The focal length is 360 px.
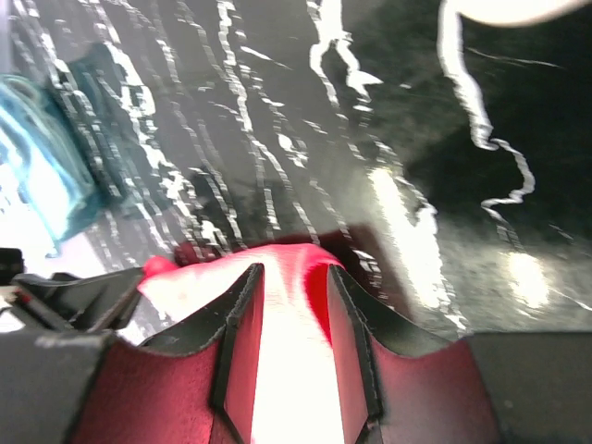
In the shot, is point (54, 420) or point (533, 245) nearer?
point (54, 420)

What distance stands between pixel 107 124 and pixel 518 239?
1.200 feet

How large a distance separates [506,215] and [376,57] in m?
0.073

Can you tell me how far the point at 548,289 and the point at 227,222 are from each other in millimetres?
203

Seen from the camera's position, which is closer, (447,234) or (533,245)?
(533,245)

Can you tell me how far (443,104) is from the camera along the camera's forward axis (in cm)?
12.3

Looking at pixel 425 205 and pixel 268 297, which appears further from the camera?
pixel 268 297

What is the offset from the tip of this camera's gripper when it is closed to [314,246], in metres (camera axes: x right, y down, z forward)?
(0.010, -0.008, 0.050)

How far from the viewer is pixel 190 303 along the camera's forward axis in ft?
1.056

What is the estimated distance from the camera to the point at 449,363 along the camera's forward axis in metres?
0.038

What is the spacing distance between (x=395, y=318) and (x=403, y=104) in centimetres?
8.2

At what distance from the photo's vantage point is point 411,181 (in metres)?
0.145

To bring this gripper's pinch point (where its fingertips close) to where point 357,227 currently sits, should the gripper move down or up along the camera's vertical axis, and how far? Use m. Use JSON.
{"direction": "up", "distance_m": 0.019}

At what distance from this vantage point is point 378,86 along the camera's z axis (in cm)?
13.7

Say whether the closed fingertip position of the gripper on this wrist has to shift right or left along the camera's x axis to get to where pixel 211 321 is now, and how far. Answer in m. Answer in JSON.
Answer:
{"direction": "left", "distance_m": 0.020}

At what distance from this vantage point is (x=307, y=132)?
0.568 ft

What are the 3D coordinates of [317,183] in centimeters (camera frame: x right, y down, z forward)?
(0.9, -2.1, 18.3)

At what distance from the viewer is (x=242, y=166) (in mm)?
223

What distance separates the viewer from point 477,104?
0.116 metres

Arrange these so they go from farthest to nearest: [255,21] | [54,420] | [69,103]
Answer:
[69,103] → [255,21] → [54,420]

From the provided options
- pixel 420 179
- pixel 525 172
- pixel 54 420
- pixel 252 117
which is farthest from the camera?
pixel 252 117

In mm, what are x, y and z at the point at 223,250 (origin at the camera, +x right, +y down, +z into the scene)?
(-62, 20, 294)

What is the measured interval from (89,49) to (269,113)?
0.226m

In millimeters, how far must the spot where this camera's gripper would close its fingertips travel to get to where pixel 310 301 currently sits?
38

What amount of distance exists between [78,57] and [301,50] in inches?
11.27

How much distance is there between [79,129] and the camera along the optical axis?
43.1 centimetres

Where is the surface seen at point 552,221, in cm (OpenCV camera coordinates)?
(8.1, -0.1, 11.5)
